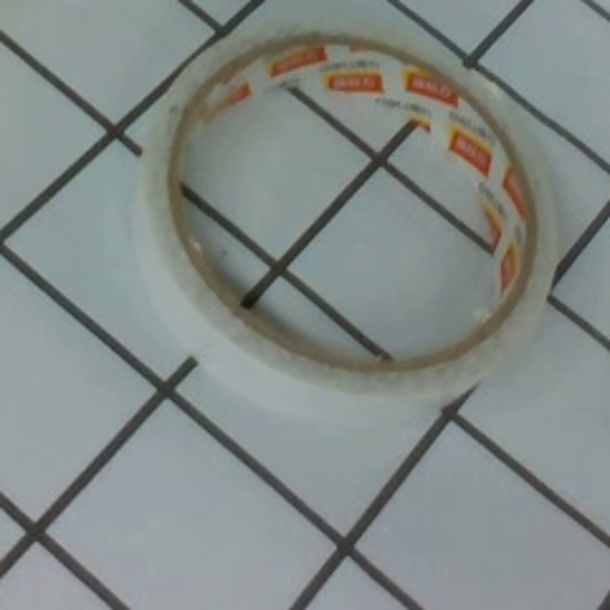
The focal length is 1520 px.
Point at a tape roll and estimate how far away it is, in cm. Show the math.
Pixel: (411, 82)
Edge pixels: (137, 198), (559, 251)
Span in the image = √((559 - 137)² + (251 - 198)²) = 425 px
Actual span ≈ 9.4 cm
Depth = focal length × actual span / span in the image = 1520 × 9.4 / 425 = 33.6 cm
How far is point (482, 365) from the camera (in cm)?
31.9
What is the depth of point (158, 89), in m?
0.354
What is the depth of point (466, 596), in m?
0.311
